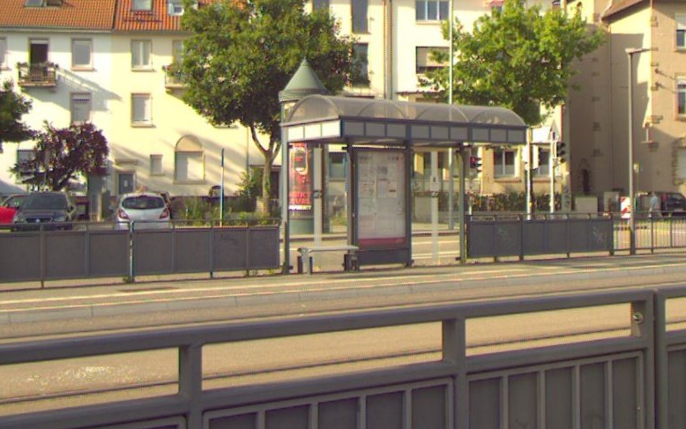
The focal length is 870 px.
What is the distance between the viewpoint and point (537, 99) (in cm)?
4912

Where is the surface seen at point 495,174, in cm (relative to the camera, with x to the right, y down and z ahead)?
(837, -214, 4885)

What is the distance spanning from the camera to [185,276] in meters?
13.4

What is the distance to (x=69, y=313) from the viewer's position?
1031 centimetres

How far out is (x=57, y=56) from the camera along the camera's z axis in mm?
46433

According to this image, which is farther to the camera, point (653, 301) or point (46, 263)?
point (46, 263)

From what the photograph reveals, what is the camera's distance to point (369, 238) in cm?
1639

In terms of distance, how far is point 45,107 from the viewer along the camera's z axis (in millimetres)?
46386

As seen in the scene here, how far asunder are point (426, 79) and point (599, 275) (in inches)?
1047

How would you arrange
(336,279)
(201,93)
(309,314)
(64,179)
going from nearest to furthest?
(309,314), (336,279), (201,93), (64,179)

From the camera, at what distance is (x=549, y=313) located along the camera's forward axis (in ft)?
35.1

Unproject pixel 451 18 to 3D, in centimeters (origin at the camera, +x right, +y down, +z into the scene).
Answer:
(500, -879, 4049)

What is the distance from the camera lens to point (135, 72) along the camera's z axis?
47.2 metres

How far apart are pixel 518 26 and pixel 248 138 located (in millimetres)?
16359

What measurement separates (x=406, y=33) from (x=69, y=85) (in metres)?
19.2

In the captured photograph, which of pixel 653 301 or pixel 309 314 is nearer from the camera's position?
pixel 309 314

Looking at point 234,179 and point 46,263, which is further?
point 234,179

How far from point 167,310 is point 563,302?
17.0 ft

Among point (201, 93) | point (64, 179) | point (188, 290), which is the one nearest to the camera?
point (188, 290)

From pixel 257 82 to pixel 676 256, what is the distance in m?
23.4

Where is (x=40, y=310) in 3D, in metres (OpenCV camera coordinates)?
(-3.65, 1.11, 10.27)

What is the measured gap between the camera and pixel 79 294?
35.6 ft

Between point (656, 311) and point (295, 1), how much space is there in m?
30.4
